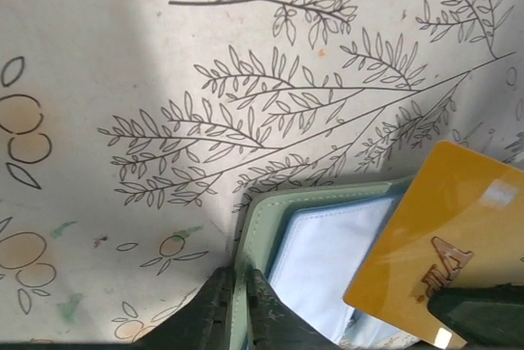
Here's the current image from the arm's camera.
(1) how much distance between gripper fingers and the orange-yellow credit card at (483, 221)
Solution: 90mm
